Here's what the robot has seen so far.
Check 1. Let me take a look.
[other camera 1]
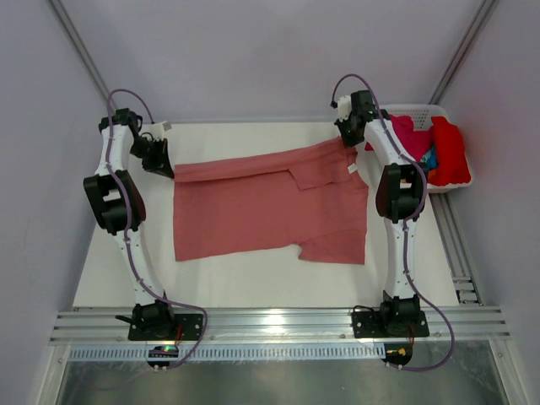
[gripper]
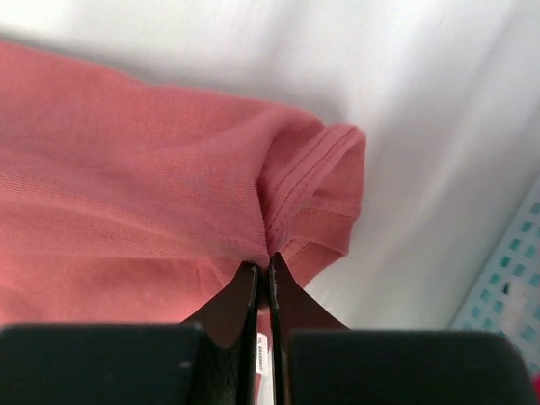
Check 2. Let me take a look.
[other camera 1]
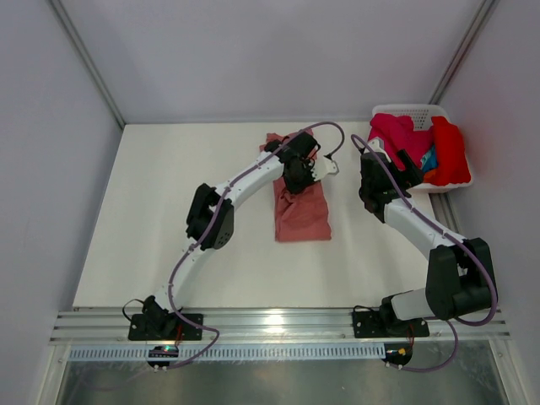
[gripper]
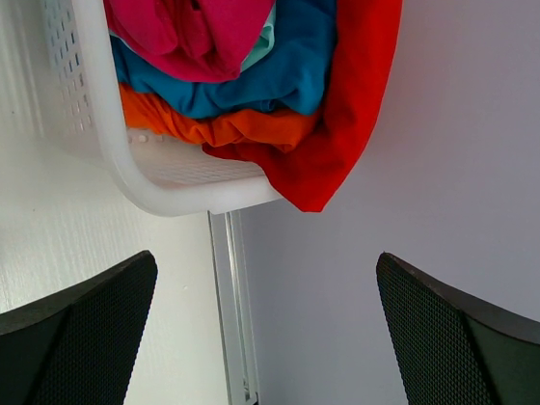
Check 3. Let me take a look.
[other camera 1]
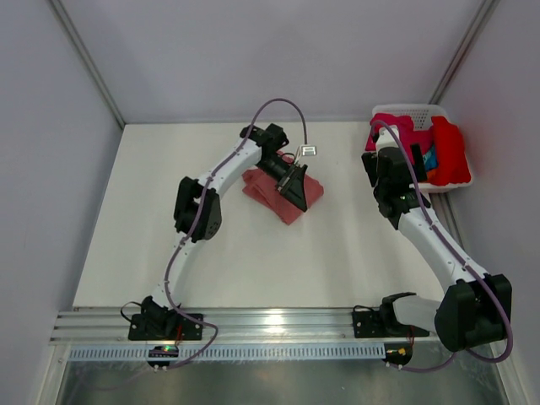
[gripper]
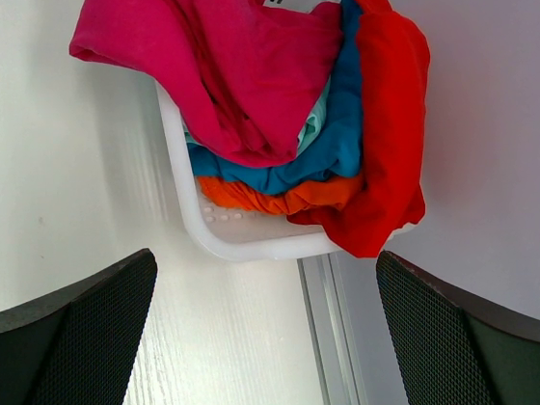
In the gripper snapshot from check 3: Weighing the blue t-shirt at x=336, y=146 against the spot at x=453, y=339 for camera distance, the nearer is the spot at x=453, y=339.
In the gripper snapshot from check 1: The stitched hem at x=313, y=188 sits 15.4cm from the camera.
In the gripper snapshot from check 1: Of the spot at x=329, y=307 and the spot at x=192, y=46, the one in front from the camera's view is the spot at x=192, y=46.
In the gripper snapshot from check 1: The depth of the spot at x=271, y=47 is 17.6cm.
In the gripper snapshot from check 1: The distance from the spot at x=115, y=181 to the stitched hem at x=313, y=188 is 8.0cm.
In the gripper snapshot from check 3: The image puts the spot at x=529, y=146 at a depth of 31.0cm.
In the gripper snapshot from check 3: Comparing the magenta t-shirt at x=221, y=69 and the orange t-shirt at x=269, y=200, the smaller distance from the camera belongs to the magenta t-shirt.
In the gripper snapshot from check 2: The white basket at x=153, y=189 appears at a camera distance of 17.8cm.
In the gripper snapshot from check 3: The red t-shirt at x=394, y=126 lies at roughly 27.9cm from the camera.
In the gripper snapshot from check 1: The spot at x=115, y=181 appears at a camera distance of 15.2cm.
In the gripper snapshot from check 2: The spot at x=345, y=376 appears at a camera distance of 41.5cm.
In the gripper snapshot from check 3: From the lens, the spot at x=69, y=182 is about 30.9cm away.
